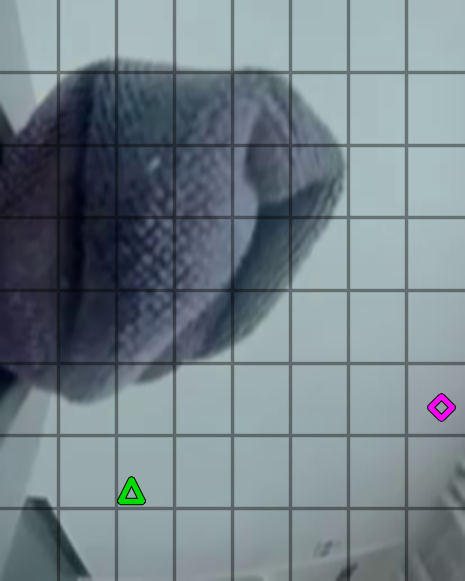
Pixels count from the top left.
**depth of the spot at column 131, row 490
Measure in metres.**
1.29

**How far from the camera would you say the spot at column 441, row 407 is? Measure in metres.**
1.39

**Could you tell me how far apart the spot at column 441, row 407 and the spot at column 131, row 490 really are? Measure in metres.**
1.43

